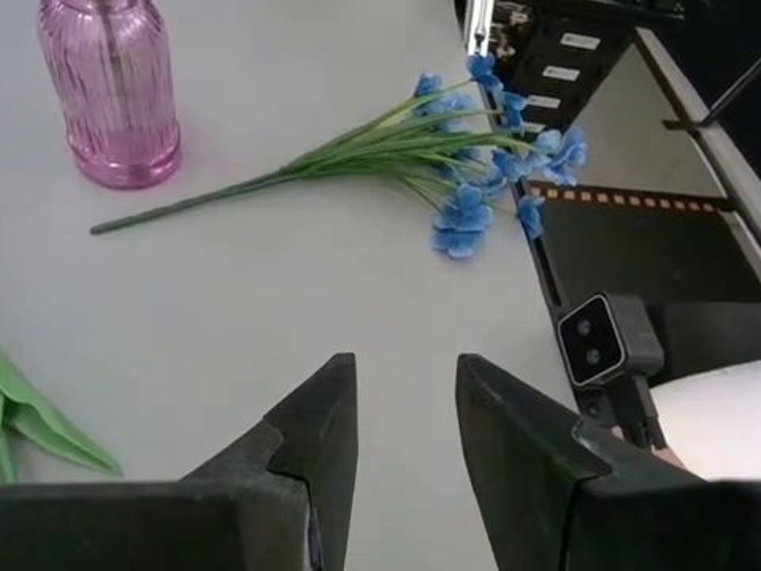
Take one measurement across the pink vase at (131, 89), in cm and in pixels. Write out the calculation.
Actual span ≈ 5.6 cm
Endpoints: (61, 98), (171, 84)
Span in pixels = √((171 − 61)² + (98 − 84)²) = 111 px
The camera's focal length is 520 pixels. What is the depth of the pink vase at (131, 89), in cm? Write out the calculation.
Depth = focal length × actual span / span in pixels = 520 × 5.6 / 111 = 26.2 cm
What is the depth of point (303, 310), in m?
0.298
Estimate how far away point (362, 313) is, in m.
0.306
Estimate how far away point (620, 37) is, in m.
0.583
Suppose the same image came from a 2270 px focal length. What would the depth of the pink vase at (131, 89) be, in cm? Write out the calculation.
Depth = focal length × actual span / span in pixels = 2270 × 5.6 / 111 = 114.5 cm
